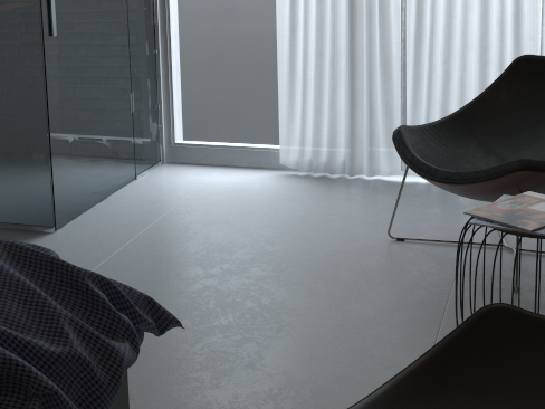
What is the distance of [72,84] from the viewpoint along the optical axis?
4.17 meters

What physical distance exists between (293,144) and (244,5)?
29.5 inches

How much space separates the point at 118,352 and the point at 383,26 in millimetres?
3010

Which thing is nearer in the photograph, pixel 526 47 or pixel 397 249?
pixel 397 249

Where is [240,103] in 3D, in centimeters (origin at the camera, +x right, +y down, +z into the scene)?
(-16, -52, 508)

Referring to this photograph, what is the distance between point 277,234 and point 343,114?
3.28ft

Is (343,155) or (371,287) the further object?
(343,155)

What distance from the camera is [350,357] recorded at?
301 centimetres

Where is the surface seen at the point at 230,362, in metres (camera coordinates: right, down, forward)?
(-0.13, 0.46, 2.97)

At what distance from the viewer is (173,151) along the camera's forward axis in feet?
17.1

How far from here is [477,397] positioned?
207 centimetres

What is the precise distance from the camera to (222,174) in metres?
4.98

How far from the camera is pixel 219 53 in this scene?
16.5 ft

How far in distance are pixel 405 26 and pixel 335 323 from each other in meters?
1.88

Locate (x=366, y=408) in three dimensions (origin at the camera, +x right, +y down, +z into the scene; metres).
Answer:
(0.17, 0.38, 1.92)

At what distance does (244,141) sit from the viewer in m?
5.14

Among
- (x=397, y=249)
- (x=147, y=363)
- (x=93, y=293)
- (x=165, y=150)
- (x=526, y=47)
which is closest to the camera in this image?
(x=93, y=293)

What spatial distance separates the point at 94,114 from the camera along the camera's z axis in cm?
440

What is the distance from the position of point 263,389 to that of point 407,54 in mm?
2316

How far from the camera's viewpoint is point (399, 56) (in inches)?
184

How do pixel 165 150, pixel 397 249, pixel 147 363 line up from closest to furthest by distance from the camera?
pixel 147 363
pixel 397 249
pixel 165 150

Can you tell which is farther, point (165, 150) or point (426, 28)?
point (165, 150)

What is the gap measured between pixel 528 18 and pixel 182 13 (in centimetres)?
171
